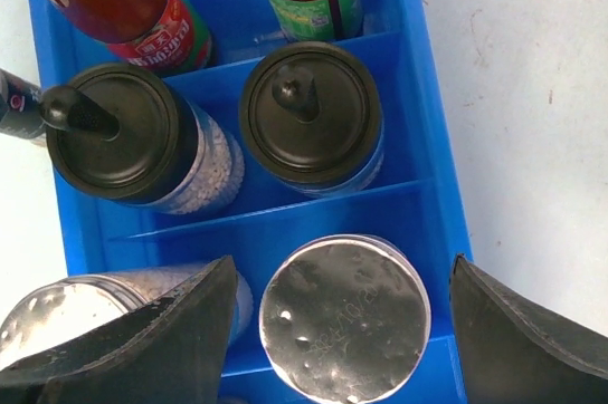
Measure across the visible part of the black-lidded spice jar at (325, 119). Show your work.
Actual size: about 6.1 cm
Opposite edges: (240, 119), (382, 119)
Apparent size = 382 - 240 = 142 px
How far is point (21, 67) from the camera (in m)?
0.34
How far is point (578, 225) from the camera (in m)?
0.31
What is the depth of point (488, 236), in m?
0.31
